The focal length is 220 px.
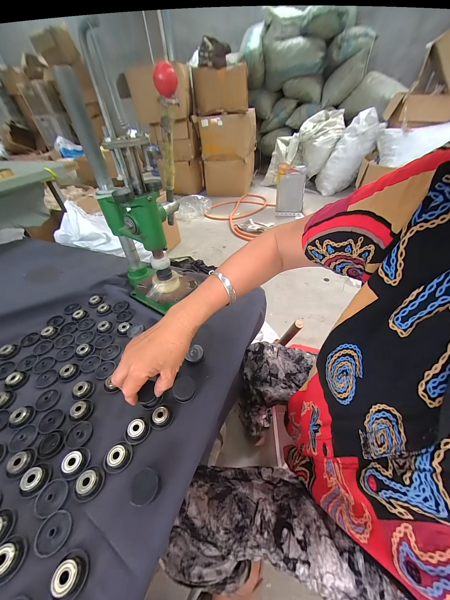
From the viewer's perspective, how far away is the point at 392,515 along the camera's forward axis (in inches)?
7.74

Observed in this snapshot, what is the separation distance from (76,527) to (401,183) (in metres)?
0.480

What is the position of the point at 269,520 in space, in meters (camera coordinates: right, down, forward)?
(0.061, 0.298, 0.296)

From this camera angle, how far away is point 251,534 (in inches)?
11.27

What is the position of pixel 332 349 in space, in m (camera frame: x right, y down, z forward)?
(0.145, 0.066, 0.294)

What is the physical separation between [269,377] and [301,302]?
31.52 inches

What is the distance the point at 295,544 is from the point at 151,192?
0.559 meters

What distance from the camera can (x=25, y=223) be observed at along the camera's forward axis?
912 mm

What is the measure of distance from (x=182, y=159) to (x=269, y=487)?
288.3 centimetres

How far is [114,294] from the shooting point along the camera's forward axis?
524mm

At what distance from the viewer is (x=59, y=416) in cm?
32.6

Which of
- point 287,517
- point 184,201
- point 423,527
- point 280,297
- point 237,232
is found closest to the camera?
point 423,527

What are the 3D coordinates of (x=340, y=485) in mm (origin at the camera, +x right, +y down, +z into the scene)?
(147, 235, 278)

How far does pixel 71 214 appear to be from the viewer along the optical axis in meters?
0.671

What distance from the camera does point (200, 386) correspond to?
1.158 ft

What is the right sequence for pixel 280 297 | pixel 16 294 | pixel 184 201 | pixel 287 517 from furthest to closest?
pixel 184 201 > pixel 280 297 > pixel 16 294 > pixel 287 517

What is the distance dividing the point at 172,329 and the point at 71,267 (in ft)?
1.692

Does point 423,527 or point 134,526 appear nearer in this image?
point 423,527

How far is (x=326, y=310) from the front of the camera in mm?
1156

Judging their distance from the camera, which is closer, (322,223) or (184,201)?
(322,223)

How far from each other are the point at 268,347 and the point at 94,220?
0.760 meters

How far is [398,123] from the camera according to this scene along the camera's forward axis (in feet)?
6.471

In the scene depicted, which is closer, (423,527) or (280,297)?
(423,527)
